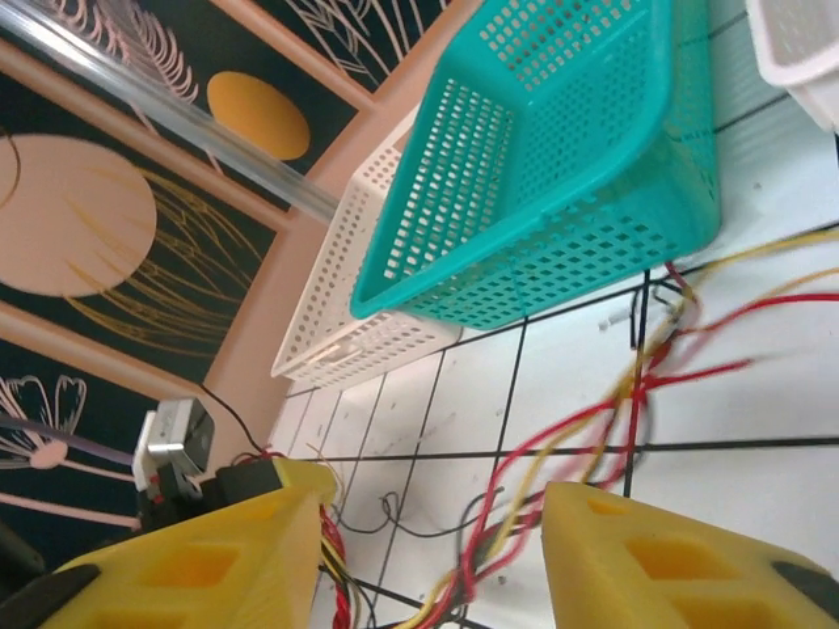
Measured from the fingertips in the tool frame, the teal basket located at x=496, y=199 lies 6.8 cm right, 4.3 cm down and 41.5 cm forward.
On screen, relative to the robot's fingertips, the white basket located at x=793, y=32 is higher.
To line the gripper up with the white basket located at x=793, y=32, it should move 15.1 cm right and 8.4 cm up.
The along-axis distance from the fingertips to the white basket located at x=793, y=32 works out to 17.3 cm.
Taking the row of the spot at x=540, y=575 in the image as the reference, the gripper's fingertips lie above it.
